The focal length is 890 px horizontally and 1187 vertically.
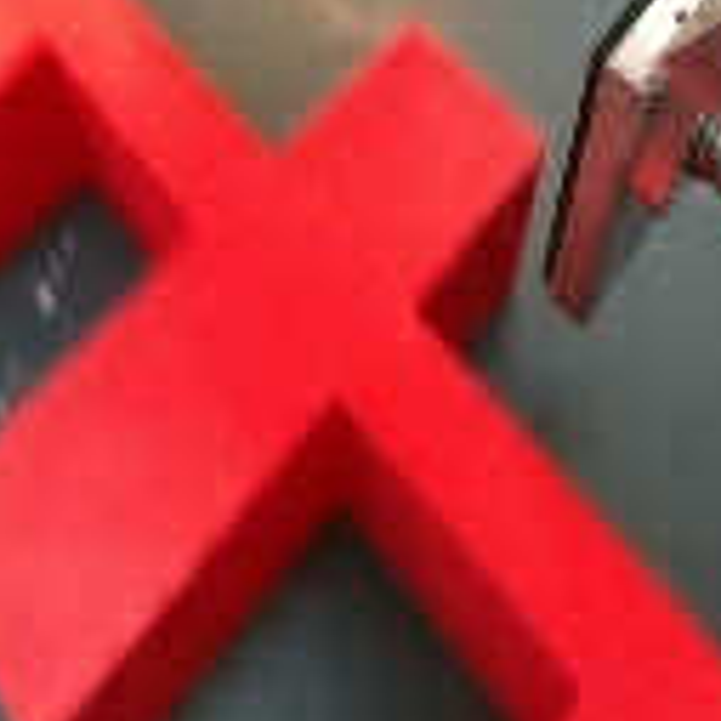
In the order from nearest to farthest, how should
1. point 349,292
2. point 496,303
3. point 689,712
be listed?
1. point 689,712
2. point 349,292
3. point 496,303

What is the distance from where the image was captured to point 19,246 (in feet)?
0.560

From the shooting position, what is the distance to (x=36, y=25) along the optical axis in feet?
0.505

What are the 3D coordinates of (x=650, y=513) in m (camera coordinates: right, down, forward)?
(0.048, 0.019, 0.152)

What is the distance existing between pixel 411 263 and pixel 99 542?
0.179ft

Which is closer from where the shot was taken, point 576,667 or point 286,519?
point 576,667

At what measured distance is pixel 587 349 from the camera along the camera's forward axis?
0.536 feet

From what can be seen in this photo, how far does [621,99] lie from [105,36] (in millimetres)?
93

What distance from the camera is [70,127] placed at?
0.548 feet

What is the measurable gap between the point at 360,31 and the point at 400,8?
1.0 centimetres

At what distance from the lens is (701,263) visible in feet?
0.557

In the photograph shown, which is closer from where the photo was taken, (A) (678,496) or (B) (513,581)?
(B) (513,581)

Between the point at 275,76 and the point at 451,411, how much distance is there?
0.084 meters

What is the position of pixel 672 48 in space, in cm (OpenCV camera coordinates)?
(3.7, -2.8, 10.3)

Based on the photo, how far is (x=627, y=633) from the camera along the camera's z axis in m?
0.115

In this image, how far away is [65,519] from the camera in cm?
12.0

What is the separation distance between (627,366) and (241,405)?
7.4 cm

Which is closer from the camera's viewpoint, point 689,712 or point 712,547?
point 689,712

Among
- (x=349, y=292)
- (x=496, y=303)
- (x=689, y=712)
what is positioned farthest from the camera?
(x=496, y=303)

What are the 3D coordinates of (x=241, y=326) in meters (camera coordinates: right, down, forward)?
(-0.018, -0.004, 0.131)

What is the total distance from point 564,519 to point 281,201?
0.186 ft

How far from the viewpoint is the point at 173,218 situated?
0.476 ft

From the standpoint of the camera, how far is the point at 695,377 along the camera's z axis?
161 millimetres
